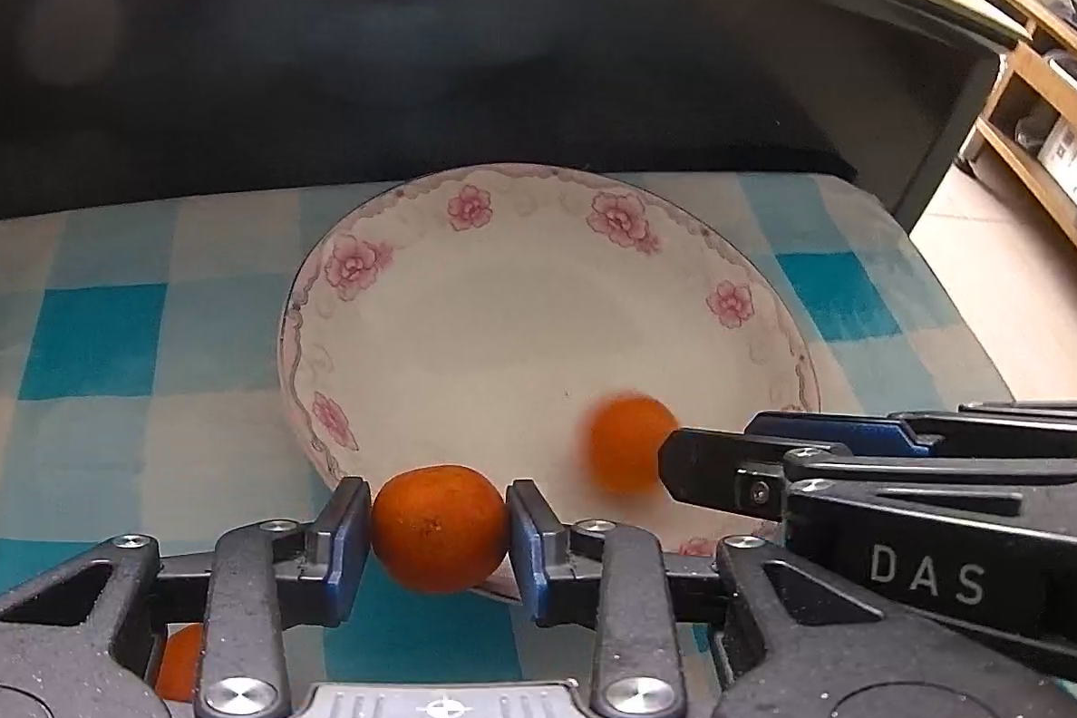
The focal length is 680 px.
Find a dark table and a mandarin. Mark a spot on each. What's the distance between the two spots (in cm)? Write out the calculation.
Dark table: pixel (354, 28), depth ≈ 24.4 cm
Mandarin: pixel (441, 527), depth ≈ 13.3 cm
Offset across the image ≈ 16.3 cm
Depth offset = 24.4 - 13.3 = 11.1 cm
Total distance = sqrt(offset across the image^2 + depth offset^2) = sqrt(16.3^2 + 11.1^2) = 19.7 cm
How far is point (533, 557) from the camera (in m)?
0.109
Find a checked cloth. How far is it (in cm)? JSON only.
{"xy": [82, 345], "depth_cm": 23.5}
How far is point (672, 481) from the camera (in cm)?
16.6
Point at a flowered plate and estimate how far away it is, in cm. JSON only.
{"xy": [537, 308], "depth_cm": 25.9}
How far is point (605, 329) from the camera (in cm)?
25.5
